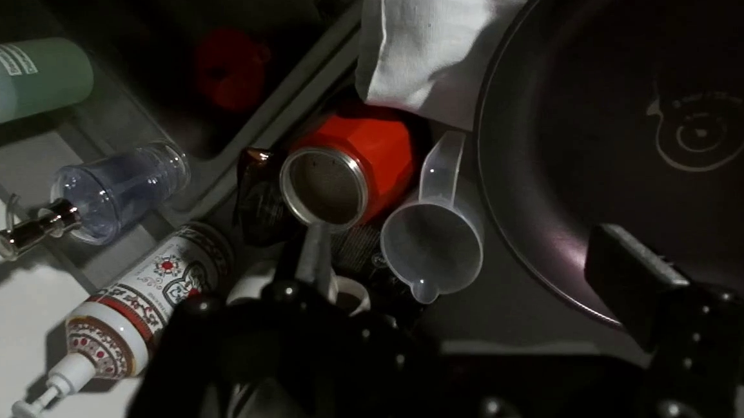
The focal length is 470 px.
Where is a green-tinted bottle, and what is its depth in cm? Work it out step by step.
Pixel: (39, 80)
Edges: (17, 42), (27, 116)
Size in pixels = √((27 − 17)² + (116 − 42)²) = 75 px
Physical size ≈ 8.0 cm
Distance = focal length × physical size ÷ size in pixels = 470 × 8.0 ÷ 75 = 50.1 cm
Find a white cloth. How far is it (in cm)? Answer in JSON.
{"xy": [431, 38], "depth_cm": 33.4}
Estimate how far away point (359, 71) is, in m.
0.395
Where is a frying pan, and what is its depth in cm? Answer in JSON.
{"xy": [599, 82], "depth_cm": 34.9}
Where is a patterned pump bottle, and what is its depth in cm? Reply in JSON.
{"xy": [154, 282], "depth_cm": 49.7}
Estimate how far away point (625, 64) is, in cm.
33.9
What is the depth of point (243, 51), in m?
0.549
